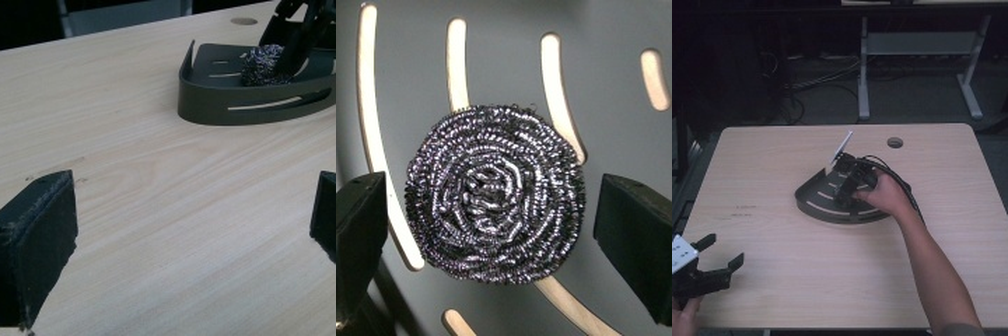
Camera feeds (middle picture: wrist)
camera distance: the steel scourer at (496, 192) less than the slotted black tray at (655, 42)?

yes

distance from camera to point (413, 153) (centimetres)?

12.9 cm

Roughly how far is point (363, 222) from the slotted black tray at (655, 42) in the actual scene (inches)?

5.3 in

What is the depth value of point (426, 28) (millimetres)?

131 mm

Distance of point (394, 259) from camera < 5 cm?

no

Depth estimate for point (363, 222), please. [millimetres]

72 mm

